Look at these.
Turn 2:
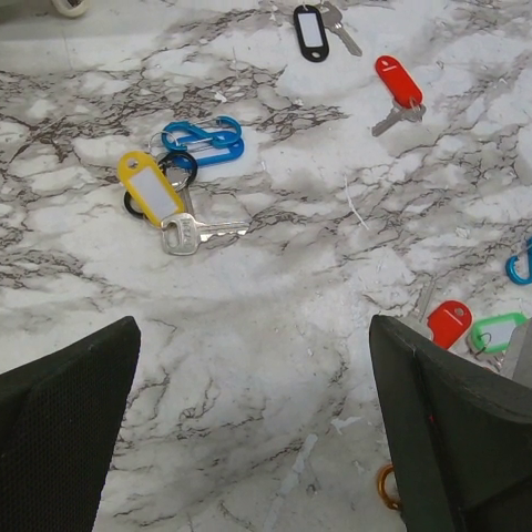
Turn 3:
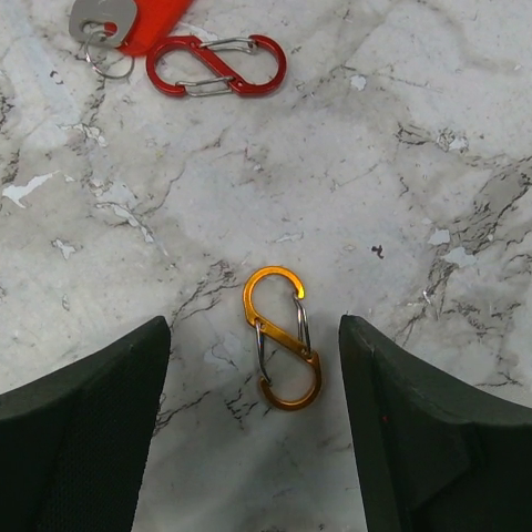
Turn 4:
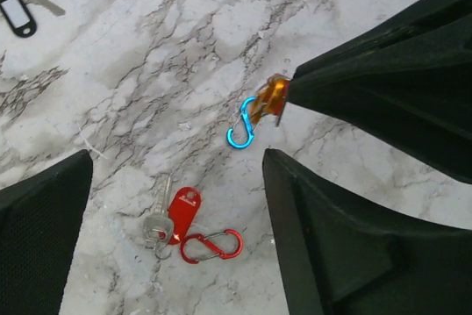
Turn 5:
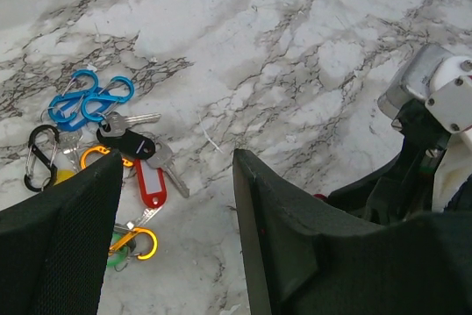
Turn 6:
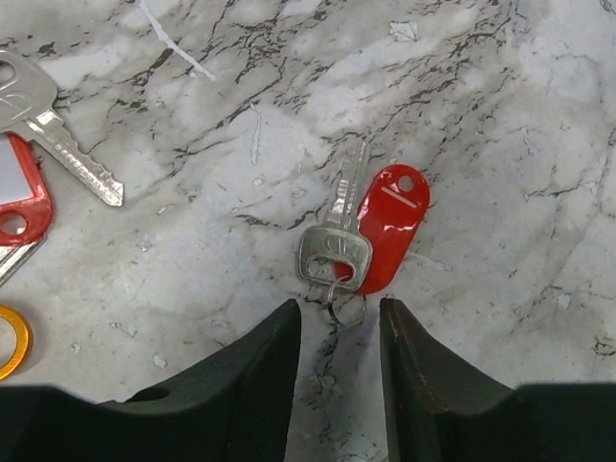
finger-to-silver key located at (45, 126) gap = 103 mm
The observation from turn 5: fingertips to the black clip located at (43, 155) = 151 mm
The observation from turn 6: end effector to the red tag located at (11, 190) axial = 15 mm
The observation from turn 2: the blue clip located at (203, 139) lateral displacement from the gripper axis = Left: 37 mm
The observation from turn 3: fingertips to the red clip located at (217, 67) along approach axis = 77 mm
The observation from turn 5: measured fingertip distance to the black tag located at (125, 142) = 131 mm
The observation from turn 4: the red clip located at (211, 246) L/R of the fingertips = Right
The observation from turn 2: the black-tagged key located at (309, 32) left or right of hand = Right
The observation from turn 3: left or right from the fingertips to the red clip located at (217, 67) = Left
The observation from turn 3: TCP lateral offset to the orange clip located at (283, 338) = Right: 10 mm
